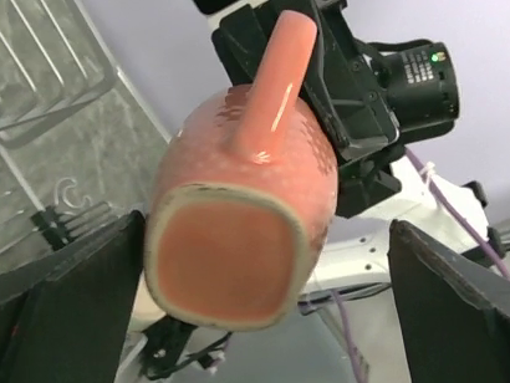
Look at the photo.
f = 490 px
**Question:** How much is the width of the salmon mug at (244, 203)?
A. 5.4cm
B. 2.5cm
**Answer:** A.

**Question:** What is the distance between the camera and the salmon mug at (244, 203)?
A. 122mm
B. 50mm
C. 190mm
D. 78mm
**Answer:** A.

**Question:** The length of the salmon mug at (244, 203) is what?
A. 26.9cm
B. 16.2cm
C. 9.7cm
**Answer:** C.

